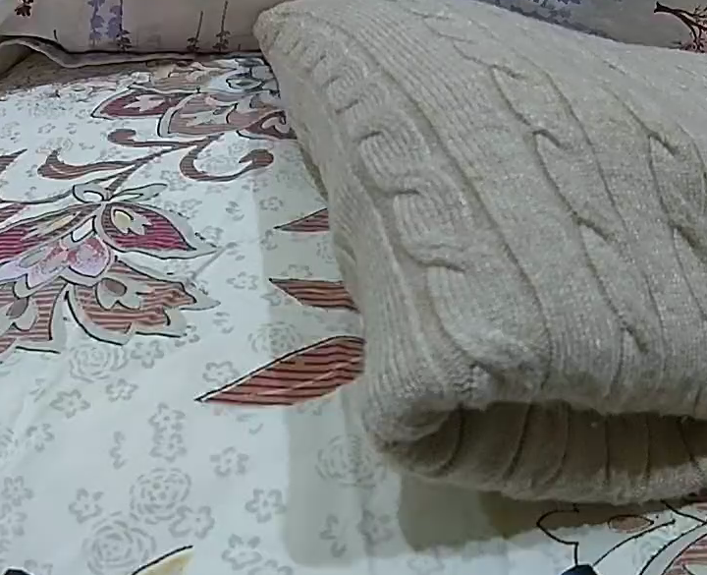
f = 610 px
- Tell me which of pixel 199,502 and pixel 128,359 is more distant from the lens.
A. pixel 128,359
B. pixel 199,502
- A.
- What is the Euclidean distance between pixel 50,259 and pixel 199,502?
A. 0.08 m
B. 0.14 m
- A.
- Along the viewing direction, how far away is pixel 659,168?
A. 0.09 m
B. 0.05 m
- A.
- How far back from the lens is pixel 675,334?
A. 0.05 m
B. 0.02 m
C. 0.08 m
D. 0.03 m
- C.
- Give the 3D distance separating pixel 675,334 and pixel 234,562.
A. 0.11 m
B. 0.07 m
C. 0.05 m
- B.
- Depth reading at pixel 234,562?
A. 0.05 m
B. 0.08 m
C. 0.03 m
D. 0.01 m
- B.
